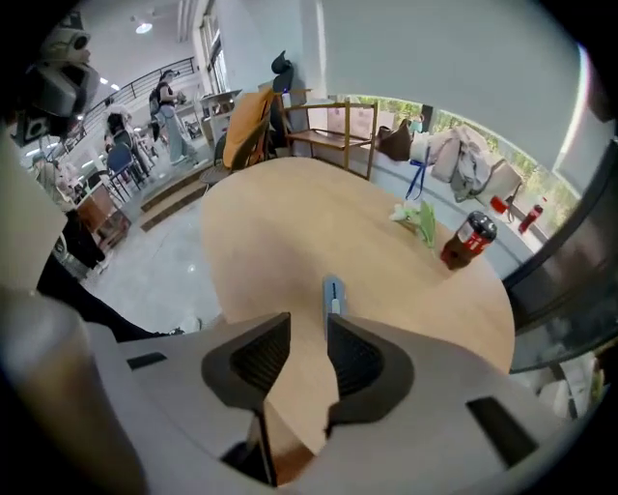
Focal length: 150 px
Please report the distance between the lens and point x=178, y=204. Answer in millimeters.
1269 millimeters
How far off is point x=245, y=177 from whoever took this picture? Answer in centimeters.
52.8 centimeters
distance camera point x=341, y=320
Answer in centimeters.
9.1 centimeters
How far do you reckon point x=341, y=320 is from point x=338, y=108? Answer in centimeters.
140.6 centimeters
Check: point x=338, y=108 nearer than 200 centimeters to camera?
Yes
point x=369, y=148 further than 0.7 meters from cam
Yes
